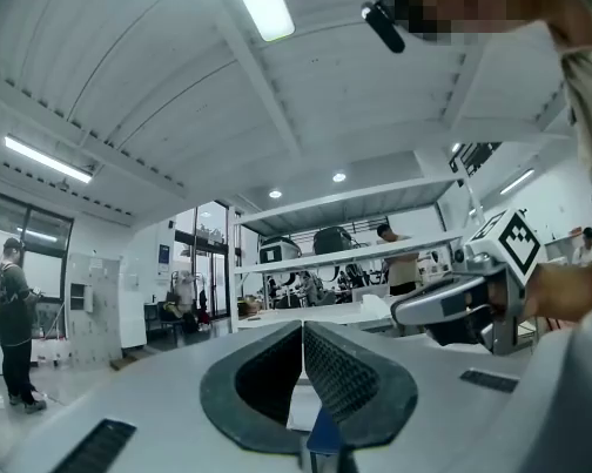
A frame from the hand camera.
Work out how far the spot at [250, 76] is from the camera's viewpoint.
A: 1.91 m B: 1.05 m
B
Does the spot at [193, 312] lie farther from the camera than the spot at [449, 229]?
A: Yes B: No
A
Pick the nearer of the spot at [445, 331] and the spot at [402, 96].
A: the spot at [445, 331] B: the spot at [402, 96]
A
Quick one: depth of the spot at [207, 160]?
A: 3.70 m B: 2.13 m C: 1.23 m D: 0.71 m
B
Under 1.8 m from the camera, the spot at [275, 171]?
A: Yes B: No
B
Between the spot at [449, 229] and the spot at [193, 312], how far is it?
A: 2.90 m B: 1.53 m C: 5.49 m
C
